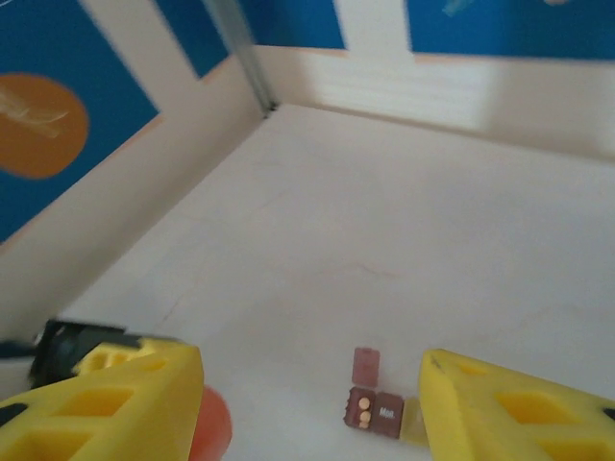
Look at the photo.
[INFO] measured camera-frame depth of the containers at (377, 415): 37.4 centimetres
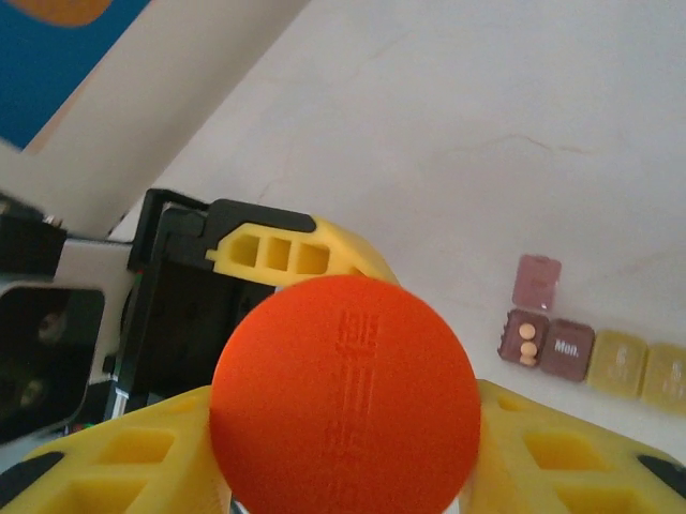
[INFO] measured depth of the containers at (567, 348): 28.3 centimetres
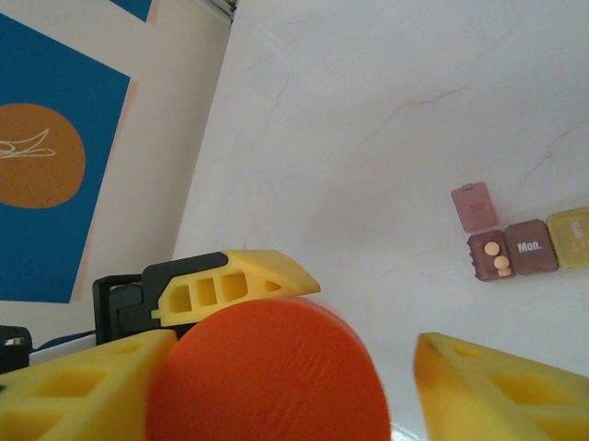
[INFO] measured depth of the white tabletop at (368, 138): 42.1 centimetres
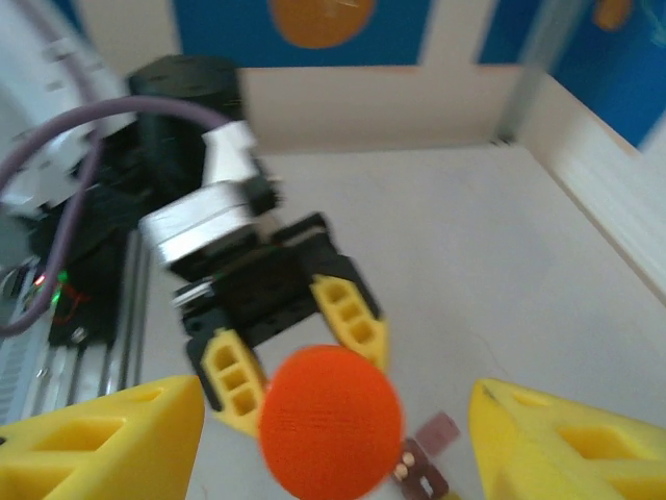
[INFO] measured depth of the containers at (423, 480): 38.0 centimetres
